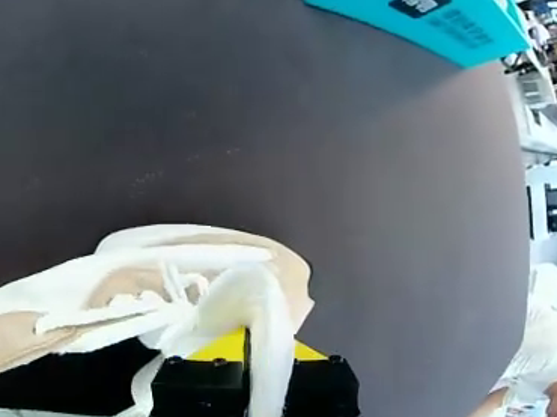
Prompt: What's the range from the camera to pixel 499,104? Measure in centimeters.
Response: 52.6 cm.

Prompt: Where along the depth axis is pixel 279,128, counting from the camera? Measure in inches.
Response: 9.3 in.

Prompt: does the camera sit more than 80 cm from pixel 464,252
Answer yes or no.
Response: No.

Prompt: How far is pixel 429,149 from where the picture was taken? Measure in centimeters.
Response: 34.7 cm.

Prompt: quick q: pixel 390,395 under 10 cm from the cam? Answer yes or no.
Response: No.

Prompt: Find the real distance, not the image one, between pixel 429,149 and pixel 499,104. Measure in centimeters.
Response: 37.0 cm.

